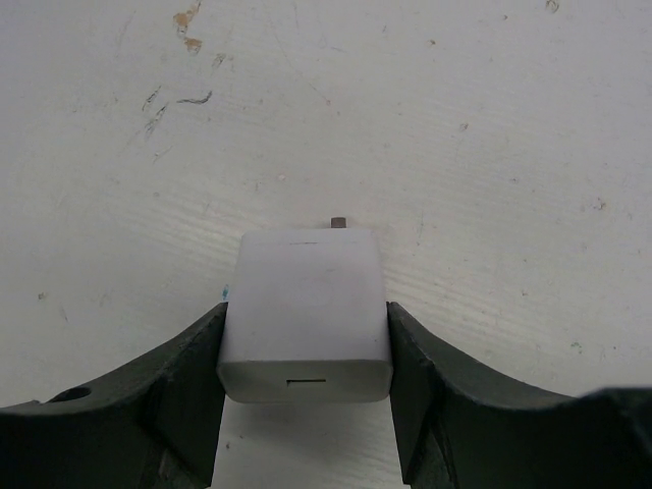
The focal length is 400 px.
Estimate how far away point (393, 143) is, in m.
0.19
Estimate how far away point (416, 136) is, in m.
0.19
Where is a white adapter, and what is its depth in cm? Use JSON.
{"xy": [307, 336], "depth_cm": 12.3}
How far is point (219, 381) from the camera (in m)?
0.12
